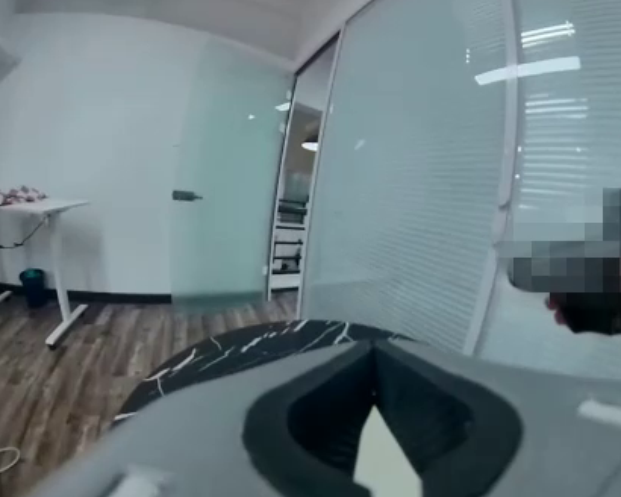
Question: Which sits closer to the camera, the surface at (332, 78) or the surface at (179, 68), in this frame?
Answer: the surface at (332, 78)

Question: Is the surface at (341, 88) nearer than 6 ft to the camera or not? Return a boolean.
Answer: true

Question: Is the surface at (200, 162) or the surface at (371, 170) the nearer one?
Answer: the surface at (371, 170)

Question: Length of the straight line joining the surface at (179, 68) and the surface at (341, 88)? A rough figure will do.
Answer: 5 ft

Question: What depth would a depth sensor at the camera report for the surface at (217, 91)? A rough figure will do.
Answer: 5 ft

Question: Does the surface at (234, 84) sit beyond the 10 ft mark from the camera? Return a boolean.
Answer: false

